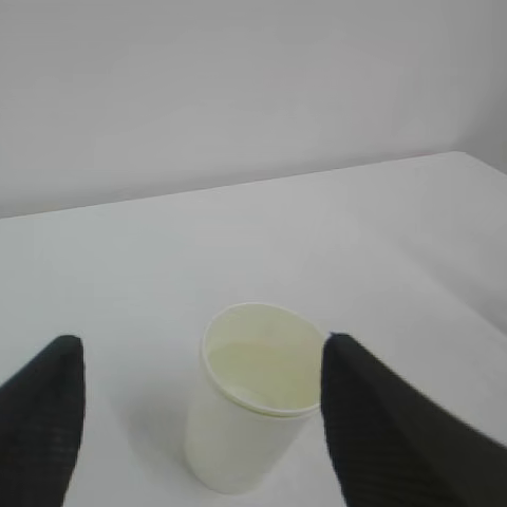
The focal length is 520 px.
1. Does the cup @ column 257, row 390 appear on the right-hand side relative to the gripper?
yes
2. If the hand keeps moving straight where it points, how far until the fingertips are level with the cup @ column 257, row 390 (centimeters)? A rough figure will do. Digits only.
17
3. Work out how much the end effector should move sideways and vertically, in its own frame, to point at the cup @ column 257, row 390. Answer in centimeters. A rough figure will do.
right by 3; down by 13
